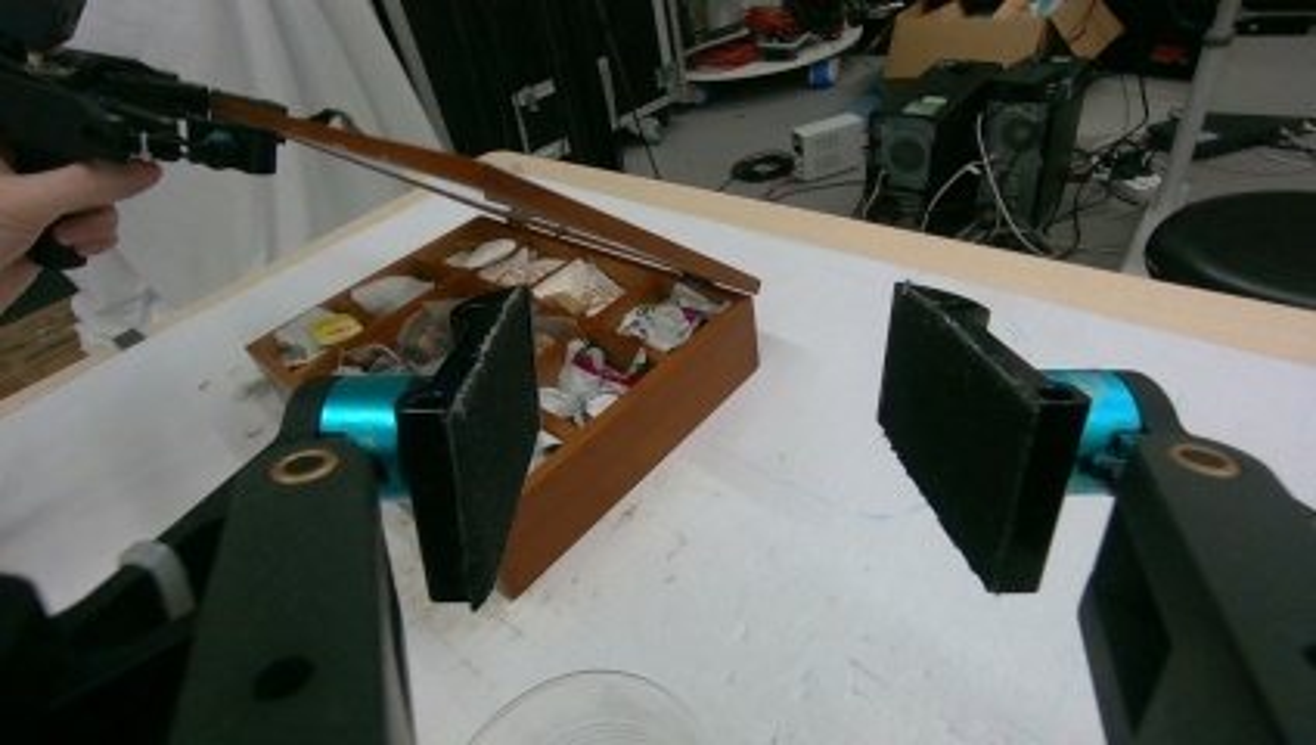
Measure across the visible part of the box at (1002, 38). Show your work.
Actual span ≈ 69.5 cm
Edges: (892, 38), (1112, 38)
Span in the image = 1112 - 892 = 220 px
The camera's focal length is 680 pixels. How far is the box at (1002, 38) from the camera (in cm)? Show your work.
Distance from the camera = focal length · actual span / span in the image = 680 · 69.5 / 220 = 214.8 cm
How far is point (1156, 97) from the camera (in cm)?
213.4
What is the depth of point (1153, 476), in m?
0.066
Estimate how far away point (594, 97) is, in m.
1.590
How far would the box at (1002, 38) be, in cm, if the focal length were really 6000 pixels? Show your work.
Distance from the camera = focal length · actual span / span in the image = 6000 · 69.5 / 220 = 1895.5 cm
